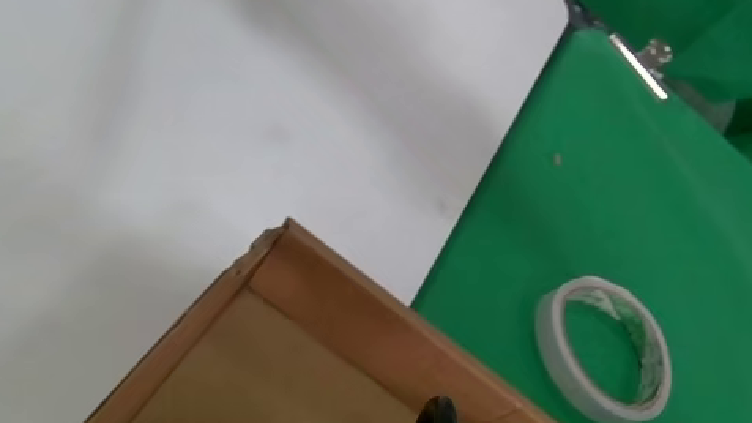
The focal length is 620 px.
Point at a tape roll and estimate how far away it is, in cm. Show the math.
Location: (596, 292)
Edges: (569, 281), (640, 422)
Span in pixels = sqrt((640 - 569)^2 + (422 - 281)^2) = 158 px
True span ≈ 8.9 cm
Depth = focal length * true span / span in pixels = 620 * 8.9 / 158 = 34.9 cm
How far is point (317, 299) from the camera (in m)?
0.26
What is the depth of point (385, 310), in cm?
24.9
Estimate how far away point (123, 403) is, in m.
0.21
